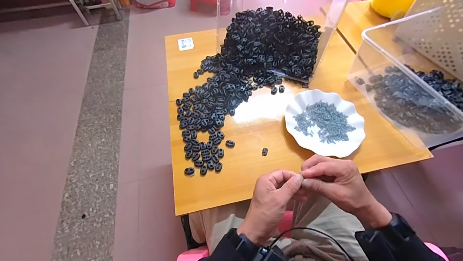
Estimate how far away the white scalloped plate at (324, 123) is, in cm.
48.8
